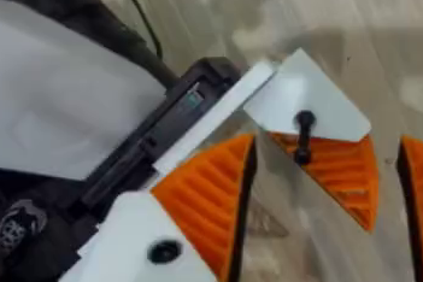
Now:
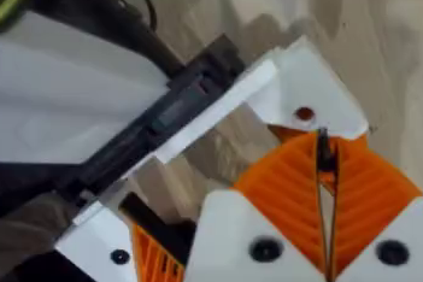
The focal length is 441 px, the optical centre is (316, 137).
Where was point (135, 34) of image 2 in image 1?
[135, 52]
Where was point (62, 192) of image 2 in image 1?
[62, 213]
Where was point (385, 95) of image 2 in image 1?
[397, 125]
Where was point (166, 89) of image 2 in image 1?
[163, 98]
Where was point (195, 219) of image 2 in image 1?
hidden
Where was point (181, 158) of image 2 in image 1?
hidden
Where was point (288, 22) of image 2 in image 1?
hidden
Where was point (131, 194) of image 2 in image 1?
hidden
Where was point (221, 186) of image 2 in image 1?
hidden
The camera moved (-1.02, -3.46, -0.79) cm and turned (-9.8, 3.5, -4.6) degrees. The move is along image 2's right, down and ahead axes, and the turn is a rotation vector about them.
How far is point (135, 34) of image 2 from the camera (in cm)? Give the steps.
Same point in image 1: (135, 52)
Lens distortion: small
Corrected for the turn = (135, 52) rotated by (9.8, -3.5, 4.6) degrees = (103, -50)
Parallax in y = -50 - 34 = -84 px
Pixels from centre = -50 - 137 = -187 px
Depth = (focal length * move down - pixels from centre * move ahead) / parallax = (441 * (-3.46) - (-187) * (-0.79)) / (-84) = (-1525.86 - 147.73) / (-84) = -1673.59 / (-84) = 19.9 cm
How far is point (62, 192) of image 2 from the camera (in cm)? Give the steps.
Same point in image 1: (62, 213)
Lens distortion: small
Corrected for the turn = (62, 213) rotated by (9.8, -3.5, 4.6) degrees = (25, 116)
Parallax in y = 116 - 192 = -76 px
Pixels from centre = 116 - 137 = -21 px
Depth = (focal length * move down - pixels from centre * move ahead) / parallax = (441 * (-3.46) - (-21) * (-0.79)) / (-76) = (-1525.86 - 16.59) / (-76) = -1542.45 / (-76) = 20.3 cm
